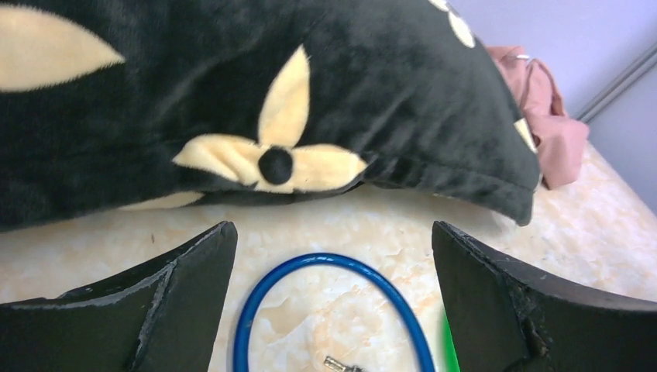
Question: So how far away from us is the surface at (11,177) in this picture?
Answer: 19.3cm

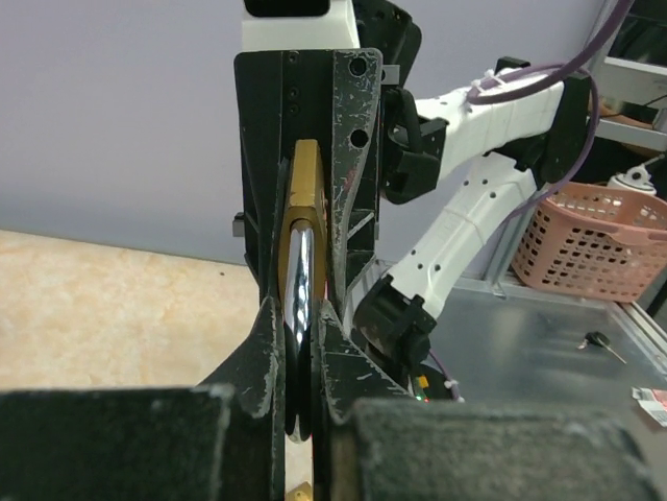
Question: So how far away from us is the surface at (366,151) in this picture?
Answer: 19.6cm

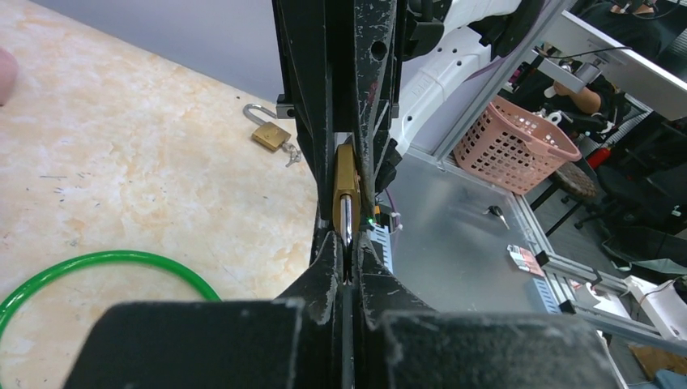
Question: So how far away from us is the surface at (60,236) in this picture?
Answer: 37.1cm

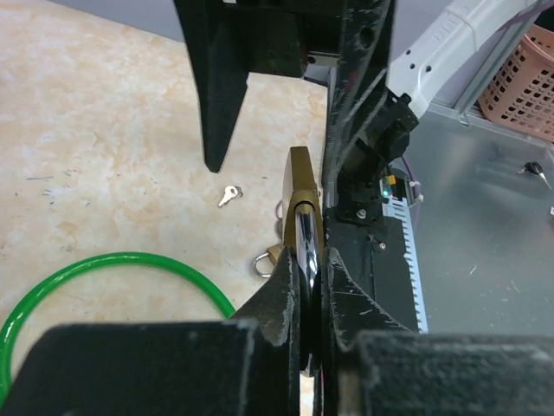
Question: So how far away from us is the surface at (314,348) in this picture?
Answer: 10.4cm

